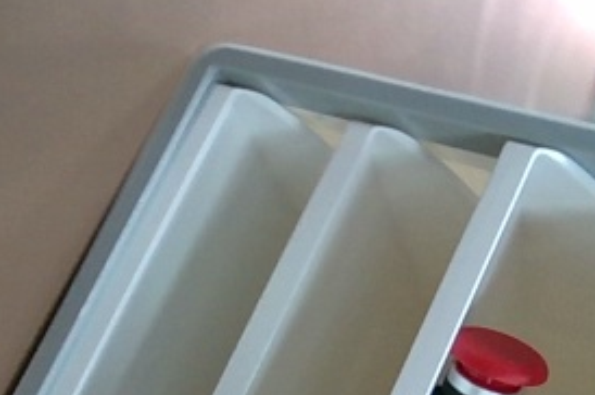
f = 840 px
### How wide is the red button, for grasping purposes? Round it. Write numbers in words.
three centimetres

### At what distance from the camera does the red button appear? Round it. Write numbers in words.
thirty centimetres

